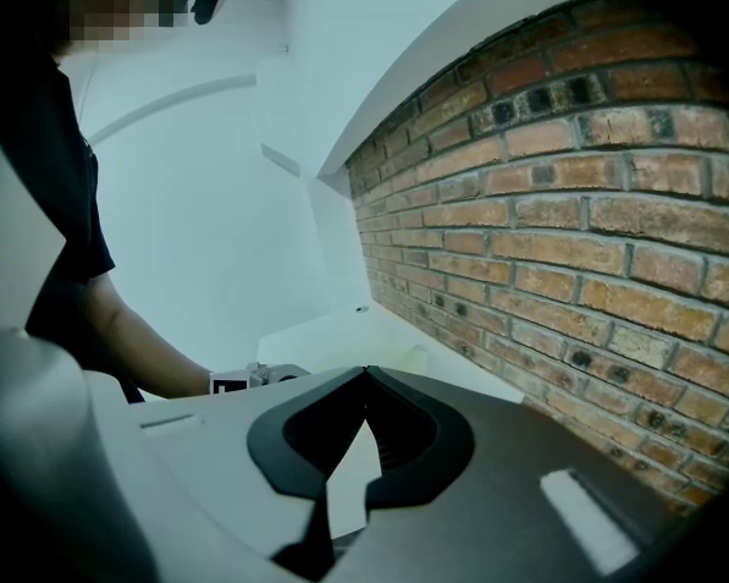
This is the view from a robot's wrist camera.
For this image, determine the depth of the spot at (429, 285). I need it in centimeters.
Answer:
roughly 53.7 cm
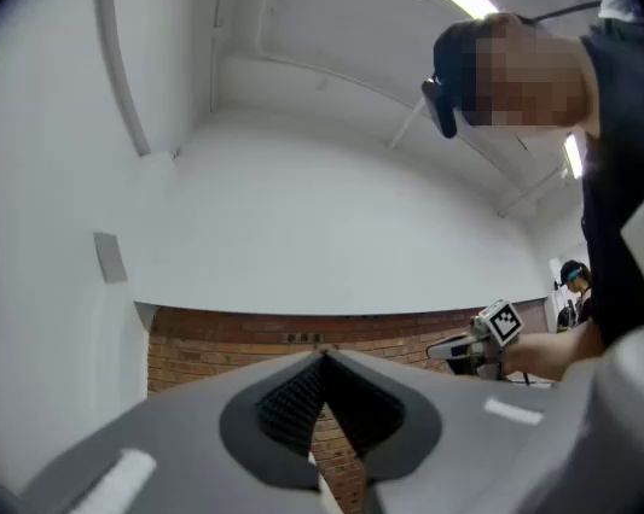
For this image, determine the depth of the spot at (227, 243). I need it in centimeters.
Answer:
roughly 80.9 cm
